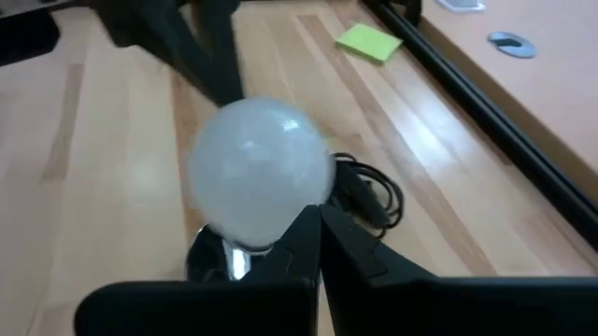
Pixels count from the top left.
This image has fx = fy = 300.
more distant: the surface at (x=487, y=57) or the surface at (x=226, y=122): the surface at (x=487, y=57)
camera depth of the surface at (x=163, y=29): 13.7 cm
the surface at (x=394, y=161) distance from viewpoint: 30.9 cm
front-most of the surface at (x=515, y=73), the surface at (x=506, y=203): the surface at (x=506, y=203)
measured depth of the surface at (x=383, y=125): 34.0 cm
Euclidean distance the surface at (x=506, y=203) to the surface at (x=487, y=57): 26.4 cm
